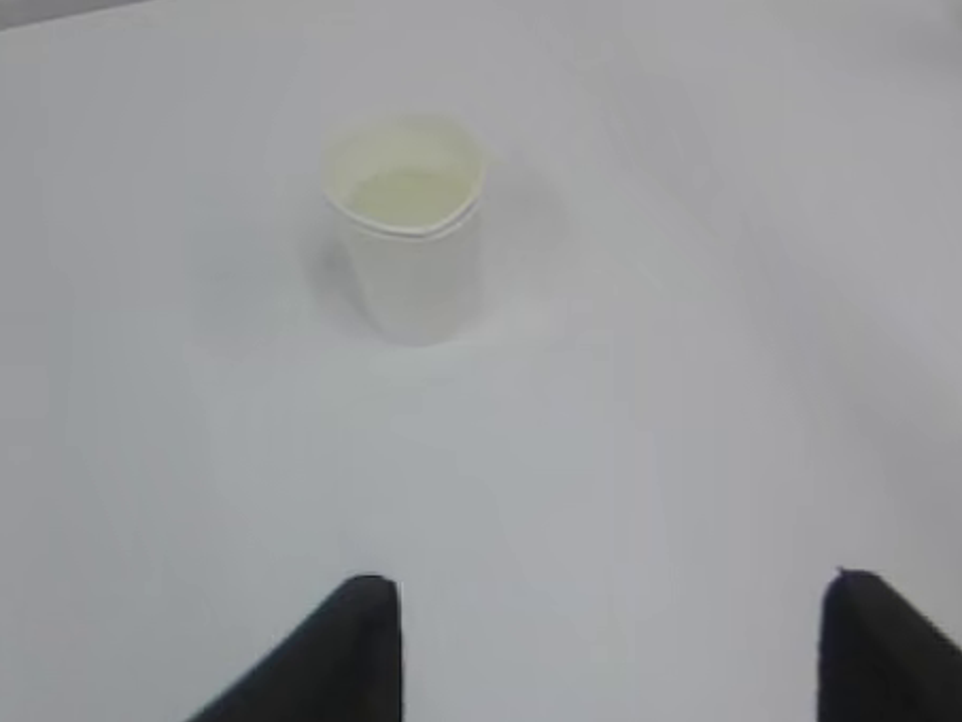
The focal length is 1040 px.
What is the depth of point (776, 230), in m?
0.527
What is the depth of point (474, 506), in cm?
42.8
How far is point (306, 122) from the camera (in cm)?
56.9
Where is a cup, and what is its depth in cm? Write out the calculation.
Location: (406, 177)
Edge pixels: (386, 121), (456, 331)
Apparent size = √((456 - 386)² + (331 - 121)²) = 221 px
Physical size ≈ 9.5 cm
Distance = focal length × physical size / apparent size = 1040 × 9.5 / 221 = 44.7 cm
